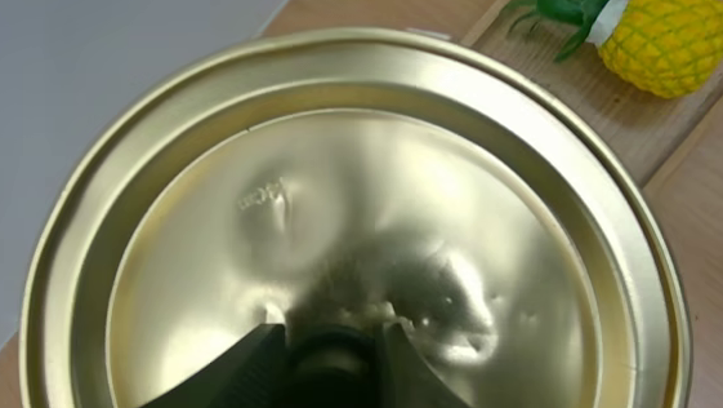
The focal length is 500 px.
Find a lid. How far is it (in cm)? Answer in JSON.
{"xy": [351, 176], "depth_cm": 13.5}
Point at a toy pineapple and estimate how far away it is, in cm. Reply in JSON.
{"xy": [663, 38], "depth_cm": 27.4}
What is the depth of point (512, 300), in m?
0.13
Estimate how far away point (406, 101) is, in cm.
12.9
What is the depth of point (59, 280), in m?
0.13
